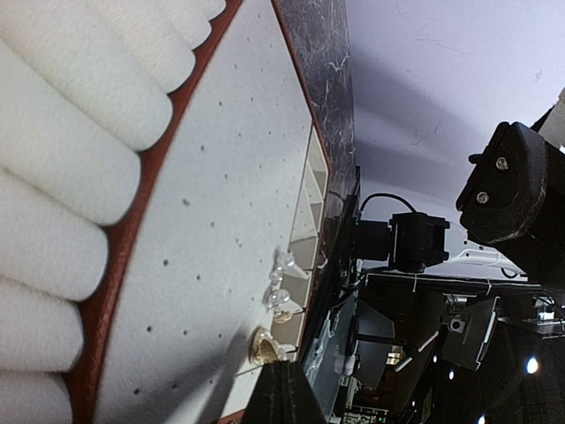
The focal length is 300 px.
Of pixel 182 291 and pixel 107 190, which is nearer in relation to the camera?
pixel 107 190

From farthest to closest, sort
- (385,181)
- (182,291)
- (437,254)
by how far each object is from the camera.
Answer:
(385,181) → (437,254) → (182,291)

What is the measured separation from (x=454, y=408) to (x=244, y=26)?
18.492 feet

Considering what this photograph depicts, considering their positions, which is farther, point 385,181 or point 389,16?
point 385,181

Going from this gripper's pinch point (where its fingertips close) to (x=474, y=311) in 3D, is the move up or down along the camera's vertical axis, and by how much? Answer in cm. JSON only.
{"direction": "down", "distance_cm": 22.9}

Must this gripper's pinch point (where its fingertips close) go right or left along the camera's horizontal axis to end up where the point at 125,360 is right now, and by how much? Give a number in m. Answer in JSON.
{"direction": "left", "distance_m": 0.032}

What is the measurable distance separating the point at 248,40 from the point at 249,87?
0.052ft

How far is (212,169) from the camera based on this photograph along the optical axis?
0.251 ft

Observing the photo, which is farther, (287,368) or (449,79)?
(449,79)

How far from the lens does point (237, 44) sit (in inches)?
3.18

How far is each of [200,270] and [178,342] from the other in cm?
1.9

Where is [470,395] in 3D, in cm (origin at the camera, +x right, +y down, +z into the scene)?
(312.1, 290.5, 353.9)

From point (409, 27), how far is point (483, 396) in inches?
199.46

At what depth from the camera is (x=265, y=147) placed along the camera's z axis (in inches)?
4.21

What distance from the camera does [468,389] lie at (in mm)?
3640

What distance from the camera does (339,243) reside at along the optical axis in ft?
1.305

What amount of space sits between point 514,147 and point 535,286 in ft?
2.444

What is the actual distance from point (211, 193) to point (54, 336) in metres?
0.051

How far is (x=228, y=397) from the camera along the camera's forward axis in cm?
9.0

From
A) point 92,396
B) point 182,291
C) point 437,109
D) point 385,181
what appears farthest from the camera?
point 385,181

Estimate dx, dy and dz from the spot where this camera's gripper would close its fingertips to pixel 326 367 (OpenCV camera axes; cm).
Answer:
(7.7, 18.4, 33.3)

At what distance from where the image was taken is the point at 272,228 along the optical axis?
118 millimetres

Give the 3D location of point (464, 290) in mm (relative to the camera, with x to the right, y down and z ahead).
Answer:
(479, 194, 646)

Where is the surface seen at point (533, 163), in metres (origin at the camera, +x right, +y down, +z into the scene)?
(0.103, -0.020, 0.089)

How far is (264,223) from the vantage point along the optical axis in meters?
0.111

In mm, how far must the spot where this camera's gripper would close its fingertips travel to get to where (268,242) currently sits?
49

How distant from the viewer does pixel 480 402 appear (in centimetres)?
322.2
